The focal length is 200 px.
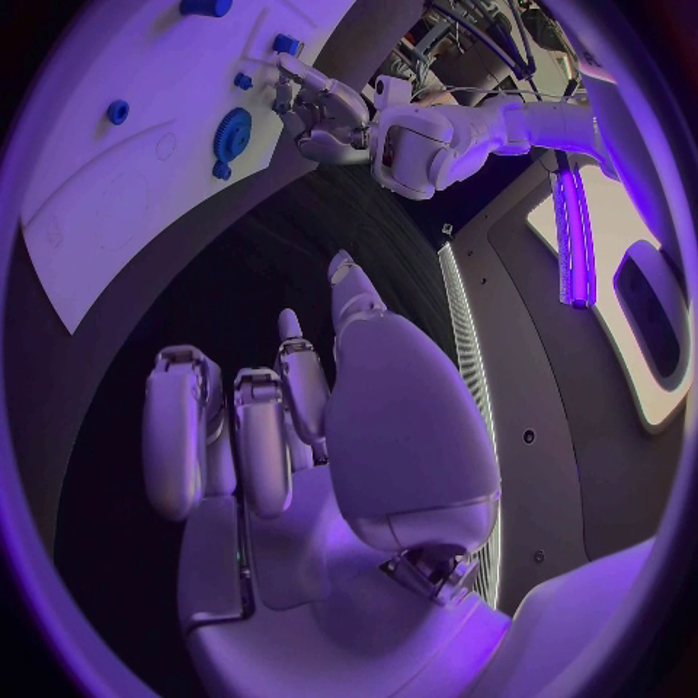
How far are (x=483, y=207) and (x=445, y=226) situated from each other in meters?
0.63

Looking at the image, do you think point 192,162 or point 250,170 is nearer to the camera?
point 192,162

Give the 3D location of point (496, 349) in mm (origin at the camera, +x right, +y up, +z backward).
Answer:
(1303, -7, -1368)

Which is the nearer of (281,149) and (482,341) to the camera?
(281,149)

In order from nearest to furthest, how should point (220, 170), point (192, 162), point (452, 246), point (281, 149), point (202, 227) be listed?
point (192, 162) → point (220, 170) → point (202, 227) → point (281, 149) → point (452, 246)

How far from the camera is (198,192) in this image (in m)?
0.18

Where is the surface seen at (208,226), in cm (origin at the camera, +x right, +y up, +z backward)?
(-22.9, 16.8, -26.3)

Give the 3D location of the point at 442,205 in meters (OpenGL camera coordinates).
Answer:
(1.390, 1.599, -2.258)

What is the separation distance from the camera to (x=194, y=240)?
0.803 ft

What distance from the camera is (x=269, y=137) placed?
249 millimetres

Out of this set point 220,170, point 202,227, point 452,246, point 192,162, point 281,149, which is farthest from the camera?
point 452,246

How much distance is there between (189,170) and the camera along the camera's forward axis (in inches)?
5.78

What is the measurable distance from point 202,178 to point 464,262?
8.748ft

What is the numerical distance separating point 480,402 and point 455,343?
1.957ft

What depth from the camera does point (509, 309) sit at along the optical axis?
1.37 meters

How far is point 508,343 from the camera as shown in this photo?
4.230 ft

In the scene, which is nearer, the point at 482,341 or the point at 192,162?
the point at 192,162

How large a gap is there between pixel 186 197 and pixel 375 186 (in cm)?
229.0

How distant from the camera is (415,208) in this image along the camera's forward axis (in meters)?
2.35

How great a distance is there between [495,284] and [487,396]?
96.4 cm

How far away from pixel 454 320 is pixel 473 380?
64.4 centimetres

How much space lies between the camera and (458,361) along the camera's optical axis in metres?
1.65

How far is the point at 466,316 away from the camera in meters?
1.78
